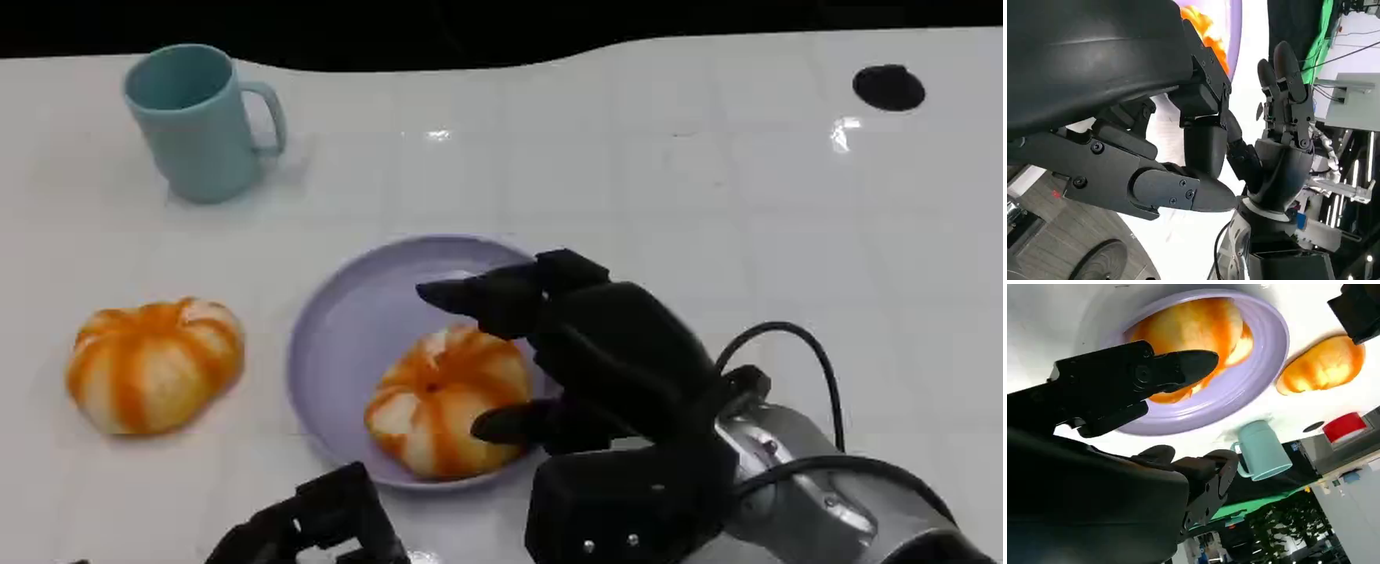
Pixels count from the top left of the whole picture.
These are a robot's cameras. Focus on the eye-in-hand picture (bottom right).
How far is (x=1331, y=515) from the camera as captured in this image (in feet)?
7.817

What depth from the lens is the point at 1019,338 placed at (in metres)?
0.155

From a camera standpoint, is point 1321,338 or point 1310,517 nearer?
point 1321,338

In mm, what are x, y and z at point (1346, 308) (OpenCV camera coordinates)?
(68, -52, 100)

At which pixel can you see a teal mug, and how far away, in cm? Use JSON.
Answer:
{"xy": [1260, 453], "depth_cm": 40.5}

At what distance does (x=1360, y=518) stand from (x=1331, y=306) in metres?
2.658

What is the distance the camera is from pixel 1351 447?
5.712 ft

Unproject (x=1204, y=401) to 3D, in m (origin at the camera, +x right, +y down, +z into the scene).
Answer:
(0.013, -0.031, 0.295)

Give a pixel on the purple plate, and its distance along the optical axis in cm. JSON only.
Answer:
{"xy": [1263, 359], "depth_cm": 24.6}

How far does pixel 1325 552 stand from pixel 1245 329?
17.214 ft

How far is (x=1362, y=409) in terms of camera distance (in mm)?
592

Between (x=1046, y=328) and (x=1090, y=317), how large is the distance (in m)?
0.030

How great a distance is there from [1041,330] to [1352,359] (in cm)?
30.5

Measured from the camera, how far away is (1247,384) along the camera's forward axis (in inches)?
11.00

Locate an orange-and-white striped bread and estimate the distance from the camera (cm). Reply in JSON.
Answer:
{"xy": [1188, 327], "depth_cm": 14.8}

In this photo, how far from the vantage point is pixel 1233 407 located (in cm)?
30.1

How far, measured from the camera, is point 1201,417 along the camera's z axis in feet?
1.013

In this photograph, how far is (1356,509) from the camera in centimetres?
211.5

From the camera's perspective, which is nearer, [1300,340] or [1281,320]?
[1281,320]

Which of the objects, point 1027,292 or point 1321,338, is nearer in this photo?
point 1027,292
